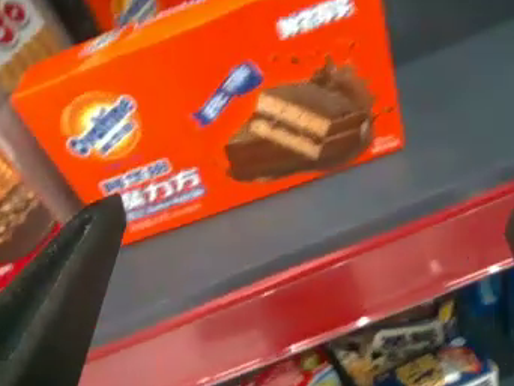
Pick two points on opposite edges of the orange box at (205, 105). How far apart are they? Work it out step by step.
Real span: about 17.1 cm
Edges: (52, 160), (388, 40)
Apparent span = sqrt((388 - 52)^2 + (160 - 40)^2) = 357 px
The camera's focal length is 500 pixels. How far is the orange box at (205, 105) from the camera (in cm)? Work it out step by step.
Depth = focal length * real span / apparent span = 500 * 17.1 / 357 = 23.9 cm
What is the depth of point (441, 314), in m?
0.496
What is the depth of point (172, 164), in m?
0.255
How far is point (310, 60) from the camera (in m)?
0.231
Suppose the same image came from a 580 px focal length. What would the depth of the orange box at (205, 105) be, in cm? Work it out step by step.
Depth = focal length * real span / apparent span = 580 * 17.1 / 357 = 27.8 cm
